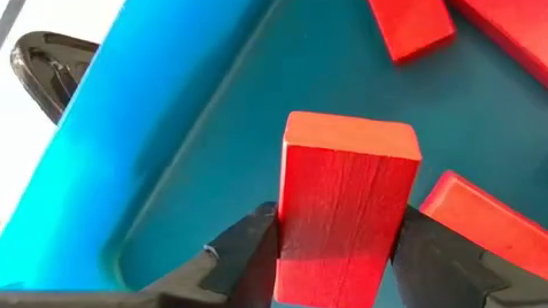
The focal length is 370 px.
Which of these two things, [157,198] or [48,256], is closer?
[48,256]

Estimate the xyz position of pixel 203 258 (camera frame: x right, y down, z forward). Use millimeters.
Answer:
(-13, 20, 72)

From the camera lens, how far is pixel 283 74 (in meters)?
0.17

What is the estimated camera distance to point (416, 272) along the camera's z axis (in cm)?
8.0

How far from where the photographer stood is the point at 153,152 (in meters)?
0.18

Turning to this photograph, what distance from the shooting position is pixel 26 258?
162mm

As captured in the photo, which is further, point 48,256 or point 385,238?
point 48,256

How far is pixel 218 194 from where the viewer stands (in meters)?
0.18

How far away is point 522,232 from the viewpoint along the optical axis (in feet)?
0.36

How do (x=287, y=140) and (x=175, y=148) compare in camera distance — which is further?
(x=175, y=148)

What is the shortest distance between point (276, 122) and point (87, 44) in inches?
4.74

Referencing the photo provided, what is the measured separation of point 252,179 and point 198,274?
112mm

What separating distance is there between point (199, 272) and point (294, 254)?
40mm

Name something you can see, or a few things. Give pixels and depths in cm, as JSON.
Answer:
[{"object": "upright red block", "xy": [341, 222], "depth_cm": 9.2}]

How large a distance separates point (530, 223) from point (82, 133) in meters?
0.16

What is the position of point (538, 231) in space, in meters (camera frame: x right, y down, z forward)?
(0.083, 0.024, 0.109)

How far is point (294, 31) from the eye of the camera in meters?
0.17

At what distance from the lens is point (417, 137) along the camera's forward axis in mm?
148
